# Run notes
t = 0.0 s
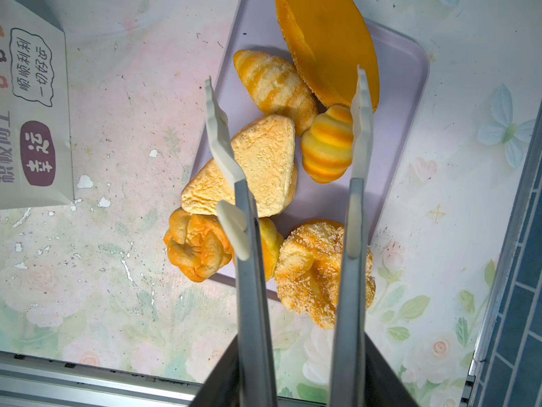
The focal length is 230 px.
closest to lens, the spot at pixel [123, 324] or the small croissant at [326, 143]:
The small croissant at [326, 143].
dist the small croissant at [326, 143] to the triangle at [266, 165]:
7.3cm.
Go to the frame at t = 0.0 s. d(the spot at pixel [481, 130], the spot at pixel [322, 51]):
27.2cm.
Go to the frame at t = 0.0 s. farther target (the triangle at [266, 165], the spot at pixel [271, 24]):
The spot at pixel [271, 24].
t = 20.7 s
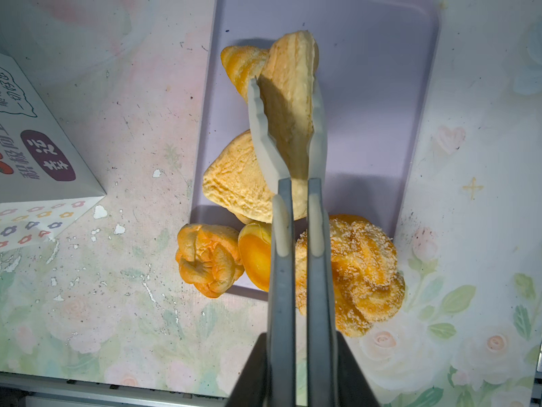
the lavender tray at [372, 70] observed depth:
28.0cm.
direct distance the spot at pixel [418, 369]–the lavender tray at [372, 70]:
38.4cm.
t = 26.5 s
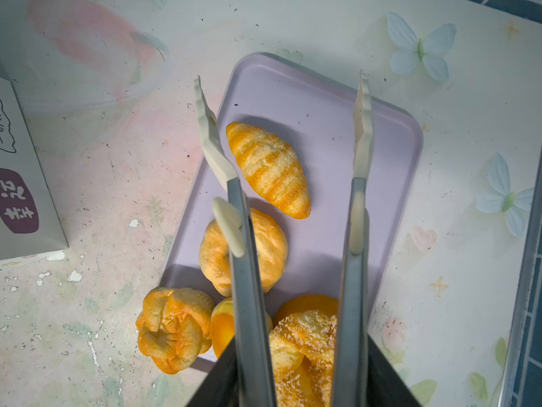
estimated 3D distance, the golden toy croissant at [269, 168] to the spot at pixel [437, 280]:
27.5cm.
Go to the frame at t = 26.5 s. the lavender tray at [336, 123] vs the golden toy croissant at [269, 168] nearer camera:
The golden toy croissant.
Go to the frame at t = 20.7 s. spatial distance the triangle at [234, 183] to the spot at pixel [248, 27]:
22.2cm.
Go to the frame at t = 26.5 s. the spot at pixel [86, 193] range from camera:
32.6cm.
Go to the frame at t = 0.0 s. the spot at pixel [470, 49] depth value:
30.9cm.
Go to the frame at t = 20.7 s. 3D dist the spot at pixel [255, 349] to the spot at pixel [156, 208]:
30.6cm.
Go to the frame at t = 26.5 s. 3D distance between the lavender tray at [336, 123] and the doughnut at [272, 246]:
18.0cm.
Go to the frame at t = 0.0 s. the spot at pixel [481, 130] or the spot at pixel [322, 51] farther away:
The spot at pixel [481, 130].
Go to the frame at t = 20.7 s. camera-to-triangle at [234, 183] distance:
19.2cm.
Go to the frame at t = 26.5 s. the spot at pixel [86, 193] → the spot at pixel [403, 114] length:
43.0cm.
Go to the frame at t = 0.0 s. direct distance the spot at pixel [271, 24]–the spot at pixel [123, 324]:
45.2cm.
